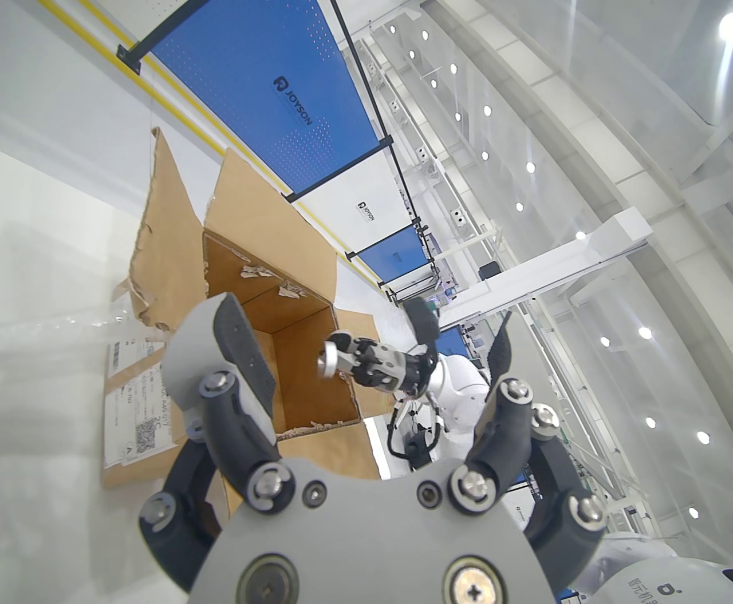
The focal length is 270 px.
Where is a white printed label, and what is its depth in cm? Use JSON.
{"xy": [138, 430], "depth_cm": 25.6}
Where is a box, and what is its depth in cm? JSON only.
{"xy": [253, 248], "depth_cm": 36.8}
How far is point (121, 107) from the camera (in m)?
1.218
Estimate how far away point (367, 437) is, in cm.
45.3
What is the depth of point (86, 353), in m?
0.286
